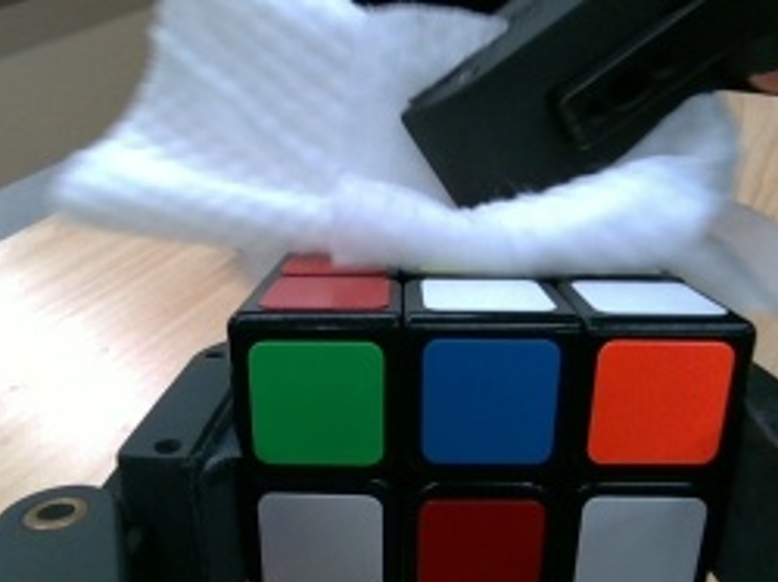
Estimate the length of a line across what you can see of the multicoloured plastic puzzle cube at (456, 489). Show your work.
Physical size ≈ 5.7 cm
Endpoints: (244, 486), (727, 493)
Apparent size = sqrt((727 - 244)^2 + (493 - 486)^2) = 483 px
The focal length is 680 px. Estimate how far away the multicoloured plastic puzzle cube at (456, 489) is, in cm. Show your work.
Depth = focal length * physical size / apparent size = 680 * 5.7 / 483 = 8.0 cm
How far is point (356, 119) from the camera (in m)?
0.102
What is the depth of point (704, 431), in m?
0.077
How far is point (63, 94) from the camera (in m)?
1.446
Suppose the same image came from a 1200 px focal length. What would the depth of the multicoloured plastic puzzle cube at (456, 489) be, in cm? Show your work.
Depth = focal length * physical size / apparent size = 1200 * 5.7 / 483 = 14.2 cm
